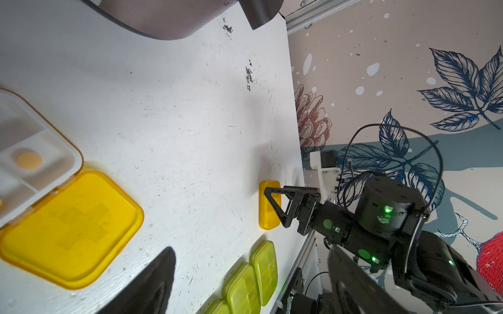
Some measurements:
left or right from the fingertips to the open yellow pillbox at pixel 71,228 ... Left
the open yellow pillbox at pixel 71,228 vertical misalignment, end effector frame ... Down 2.7 cm
